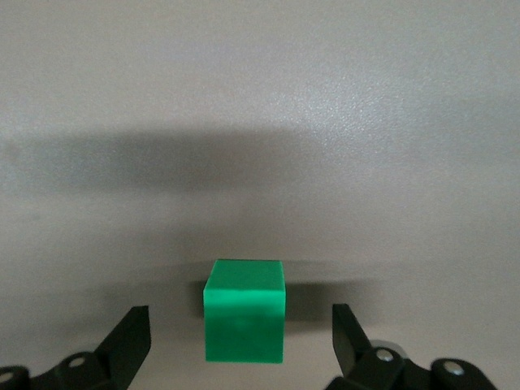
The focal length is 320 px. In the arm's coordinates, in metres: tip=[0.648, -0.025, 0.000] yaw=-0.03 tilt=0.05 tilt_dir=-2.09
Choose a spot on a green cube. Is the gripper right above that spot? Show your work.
Green cube: at (245, 321)
Where the gripper would land: (241, 310)
Error right in the picture ≈ 0.005 m
Error up in the picture ≈ 0.010 m, after correcting for the viewing angle (in raw pixels, the point is below the landing spot)
Picture right, in the arm's axes = (cos(yaw), sin(yaw)) = (cos(-0.03), sin(-0.03)) = (1.000, -0.030)
Picture up, in the arm's axes = (-sin(yaw), cos(yaw)) = (0.030, 1.000)
Move = error right × picture right + error up × picture up = 0.005 × (1.000, -0.030) + 0.010 × (0.030, 1.000) = (0.005, 0.010) m
Target = tip + move = (0.648, -0.025) + (0.005, 0.010) = (0.653, -0.015) m
Distance to move = √(0.005² + 0.010²) = 0.011 m
Lined up (within 0.02 m)? 0.011 < 0.02, so yes
